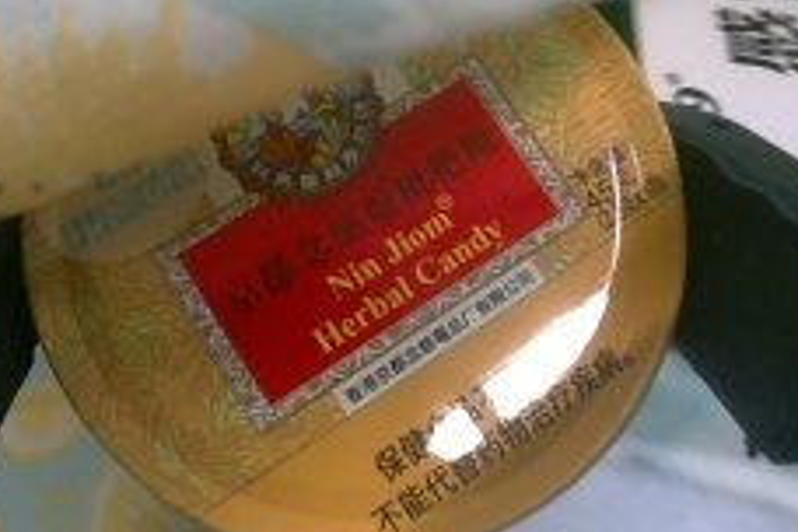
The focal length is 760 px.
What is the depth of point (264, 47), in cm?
7.5
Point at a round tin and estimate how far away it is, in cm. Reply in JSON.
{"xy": [355, 295], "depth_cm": 7.1}
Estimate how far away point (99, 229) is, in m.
0.07
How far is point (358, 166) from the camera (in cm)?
7.4
